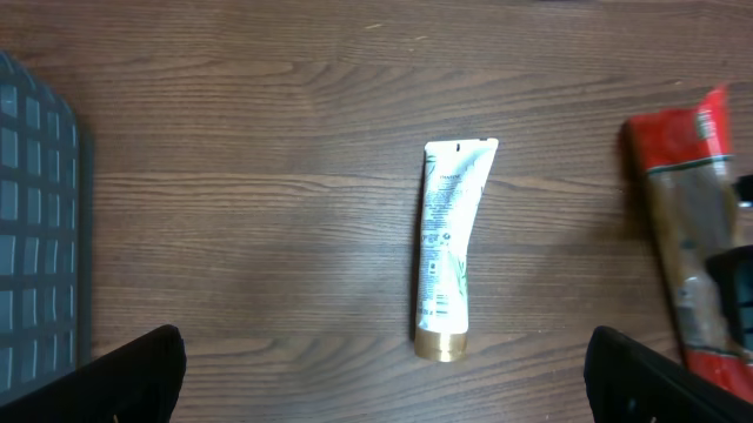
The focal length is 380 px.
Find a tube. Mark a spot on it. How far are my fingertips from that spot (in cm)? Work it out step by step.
Where the fingertips would meet: at (375, 347), depth ≈ 9.5 cm
Tube: at (459, 159), depth ≈ 37.3 cm
Ahead = object depth - fingertip depth = 37.3 - 9.5 = 27.8 cm
Right of the fingertips ≈ 7.9 cm
Down from the fingertips ≈ -8.6 cm
Straight-line distance = sqrt(ahead^2 + right^2 + down^2) = sqrt(27.8^2 + 7.9^2 + (-8.6)^2) = 30.2 cm
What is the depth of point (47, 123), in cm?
30.8
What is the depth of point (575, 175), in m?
0.42
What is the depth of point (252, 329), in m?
0.37
